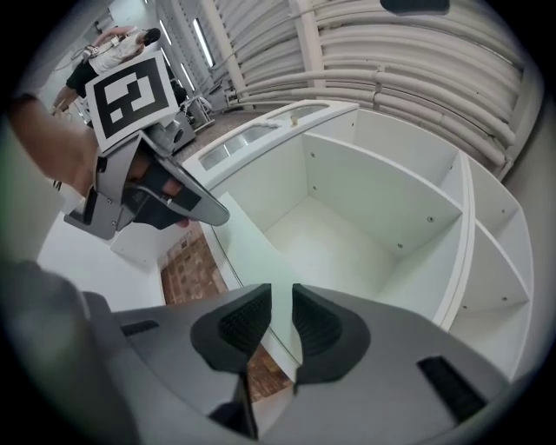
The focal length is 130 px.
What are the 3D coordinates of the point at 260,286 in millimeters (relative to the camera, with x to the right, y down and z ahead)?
(-17, 52, 99)

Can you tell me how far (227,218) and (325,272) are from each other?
0.301 m

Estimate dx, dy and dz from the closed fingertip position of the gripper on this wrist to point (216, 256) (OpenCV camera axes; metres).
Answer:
(-0.081, -0.005, 0.060)

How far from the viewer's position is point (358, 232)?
37.2 cm

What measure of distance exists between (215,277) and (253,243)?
434 millimetres

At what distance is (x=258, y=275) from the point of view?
0.473ft

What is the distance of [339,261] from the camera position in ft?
1.135

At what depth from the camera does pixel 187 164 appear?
0.365m

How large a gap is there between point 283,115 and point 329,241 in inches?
19.50

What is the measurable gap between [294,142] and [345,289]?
1.339 ft

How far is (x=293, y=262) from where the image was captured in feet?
1.237

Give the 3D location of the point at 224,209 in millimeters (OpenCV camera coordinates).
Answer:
(-67, -14, 148)

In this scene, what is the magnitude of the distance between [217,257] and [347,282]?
1.056ft

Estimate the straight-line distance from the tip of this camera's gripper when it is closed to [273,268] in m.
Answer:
0.038

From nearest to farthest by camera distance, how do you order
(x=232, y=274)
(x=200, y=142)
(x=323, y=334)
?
1. (x=323, y=334)
2. (x=232, y=274)
3. (x=200, y=142)

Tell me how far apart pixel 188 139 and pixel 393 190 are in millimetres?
2666

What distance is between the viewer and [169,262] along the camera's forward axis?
0.564 metres

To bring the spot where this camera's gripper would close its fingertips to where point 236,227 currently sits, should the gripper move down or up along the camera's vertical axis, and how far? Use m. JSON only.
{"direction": "up", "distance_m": 0.046}

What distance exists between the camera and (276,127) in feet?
1.120

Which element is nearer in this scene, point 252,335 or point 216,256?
point 252,335

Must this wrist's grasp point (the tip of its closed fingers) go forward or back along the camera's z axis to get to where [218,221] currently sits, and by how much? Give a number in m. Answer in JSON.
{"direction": "forward", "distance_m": 0.042}

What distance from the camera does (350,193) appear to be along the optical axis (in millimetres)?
316

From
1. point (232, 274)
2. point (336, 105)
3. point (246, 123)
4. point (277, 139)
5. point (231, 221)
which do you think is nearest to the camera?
point (232, 274)

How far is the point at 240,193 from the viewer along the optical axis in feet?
0.991

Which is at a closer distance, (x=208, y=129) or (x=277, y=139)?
(x=277, y=139)

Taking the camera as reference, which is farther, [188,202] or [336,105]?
[336,105]

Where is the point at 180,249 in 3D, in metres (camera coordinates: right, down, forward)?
(-0.541, 0.149, 0.596)
